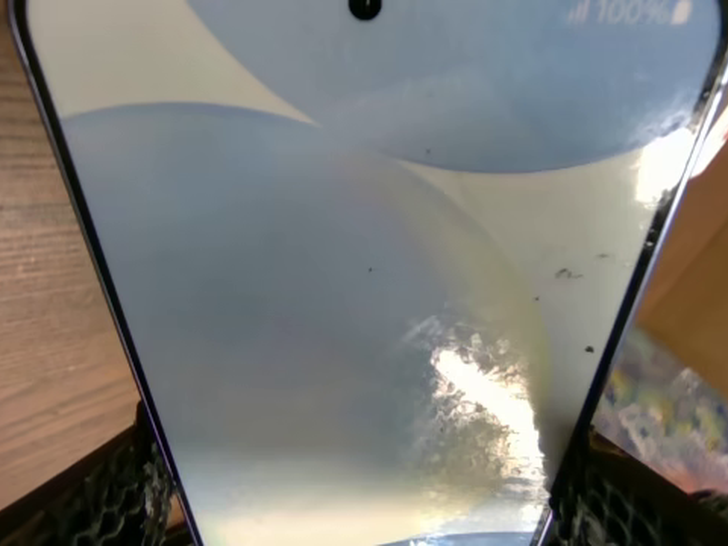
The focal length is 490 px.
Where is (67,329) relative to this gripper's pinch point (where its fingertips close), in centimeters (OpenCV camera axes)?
(-12.6, -1.0, 11.4)

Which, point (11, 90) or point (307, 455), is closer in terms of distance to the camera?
point (307, 455)

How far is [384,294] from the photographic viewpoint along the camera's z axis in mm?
66

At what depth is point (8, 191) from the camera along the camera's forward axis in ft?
0.53

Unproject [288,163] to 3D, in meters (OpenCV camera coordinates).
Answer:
(-0.009, -0.013, 0.057)

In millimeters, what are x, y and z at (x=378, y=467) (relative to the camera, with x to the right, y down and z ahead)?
(3, 34, 86)

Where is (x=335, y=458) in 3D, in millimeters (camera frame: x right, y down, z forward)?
(-5, 32, 85)

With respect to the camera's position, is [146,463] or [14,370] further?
[14,370]

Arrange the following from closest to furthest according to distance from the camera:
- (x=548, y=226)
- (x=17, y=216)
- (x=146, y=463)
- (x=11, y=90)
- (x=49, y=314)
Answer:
(x=548, y=226), (x=146, y=463), (x=11, y=90), (x=17, y=216), (x=49, y=314)

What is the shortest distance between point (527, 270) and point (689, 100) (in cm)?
2.6

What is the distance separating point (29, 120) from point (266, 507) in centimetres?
13.8

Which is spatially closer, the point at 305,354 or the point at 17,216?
the point at 305,354

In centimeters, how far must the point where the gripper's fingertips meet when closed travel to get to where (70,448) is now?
23.0

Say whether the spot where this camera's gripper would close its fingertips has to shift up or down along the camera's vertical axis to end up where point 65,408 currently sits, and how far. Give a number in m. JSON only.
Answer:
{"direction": "down", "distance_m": 0.031}

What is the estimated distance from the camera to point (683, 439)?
87.6 centimetres

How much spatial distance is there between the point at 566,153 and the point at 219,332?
0.166 feet

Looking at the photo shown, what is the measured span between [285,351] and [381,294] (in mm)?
17

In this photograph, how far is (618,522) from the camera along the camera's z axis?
0.07 metres

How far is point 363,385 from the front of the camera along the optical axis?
75 millimetres

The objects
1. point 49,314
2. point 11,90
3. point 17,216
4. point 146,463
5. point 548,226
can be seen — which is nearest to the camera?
point 548,226

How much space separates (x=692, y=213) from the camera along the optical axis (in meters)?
0.63

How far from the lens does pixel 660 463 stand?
3.012 ft

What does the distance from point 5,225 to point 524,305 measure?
17.6cm

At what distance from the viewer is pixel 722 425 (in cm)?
82.1

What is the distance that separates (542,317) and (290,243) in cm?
3.6

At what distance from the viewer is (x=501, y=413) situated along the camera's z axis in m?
0.08

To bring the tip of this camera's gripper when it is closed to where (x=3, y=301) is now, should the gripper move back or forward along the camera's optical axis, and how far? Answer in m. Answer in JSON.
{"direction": "forward", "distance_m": 0.089}
